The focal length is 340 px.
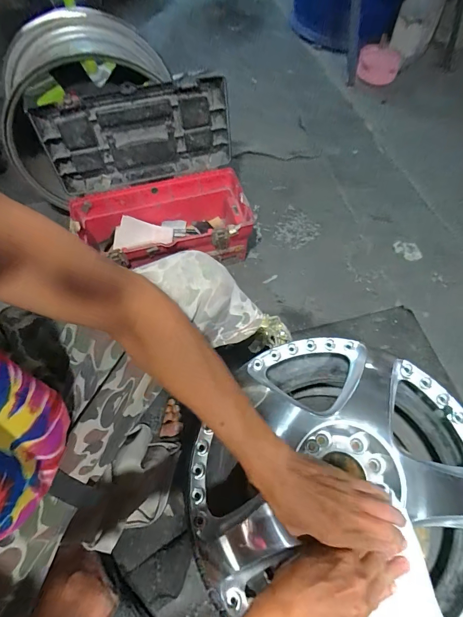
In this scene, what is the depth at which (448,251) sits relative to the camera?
39.49 inches

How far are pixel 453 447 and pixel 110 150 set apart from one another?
0.944 m

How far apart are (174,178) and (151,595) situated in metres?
0.902

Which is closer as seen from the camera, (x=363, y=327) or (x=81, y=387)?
(x=81, y=387)

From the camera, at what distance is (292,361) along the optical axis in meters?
0.638

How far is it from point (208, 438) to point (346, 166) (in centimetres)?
99.6

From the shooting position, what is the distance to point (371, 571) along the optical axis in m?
0.361

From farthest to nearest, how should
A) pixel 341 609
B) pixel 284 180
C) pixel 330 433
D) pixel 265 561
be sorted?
pixel 284 180, pixel 330 433, pixel 265 561, pixel 341 609

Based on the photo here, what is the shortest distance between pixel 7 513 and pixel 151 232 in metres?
0.806

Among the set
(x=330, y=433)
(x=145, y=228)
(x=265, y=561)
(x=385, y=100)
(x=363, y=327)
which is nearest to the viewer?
(x=265, y=561)

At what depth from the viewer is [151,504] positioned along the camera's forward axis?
26.58 inches

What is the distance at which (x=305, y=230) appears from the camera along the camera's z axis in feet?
3.322

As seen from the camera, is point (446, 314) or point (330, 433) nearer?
point (330, 433)

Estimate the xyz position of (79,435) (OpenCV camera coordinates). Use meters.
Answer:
(-0.168, 0.140, 0.377)

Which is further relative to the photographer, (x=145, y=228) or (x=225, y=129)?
(x=145, y=228)

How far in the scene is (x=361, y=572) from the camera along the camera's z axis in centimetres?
35.4

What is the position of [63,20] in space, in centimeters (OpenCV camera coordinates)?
(-38.8, -66.7, 78.8)

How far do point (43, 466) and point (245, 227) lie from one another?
64.7 cm

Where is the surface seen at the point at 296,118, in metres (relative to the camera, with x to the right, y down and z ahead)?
(0.242, -0.708, 1.272)

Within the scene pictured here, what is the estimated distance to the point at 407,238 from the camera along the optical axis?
3.281 ft

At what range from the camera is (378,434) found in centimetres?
48.7

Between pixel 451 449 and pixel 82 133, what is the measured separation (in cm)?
98.2

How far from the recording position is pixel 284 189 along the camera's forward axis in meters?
1.104
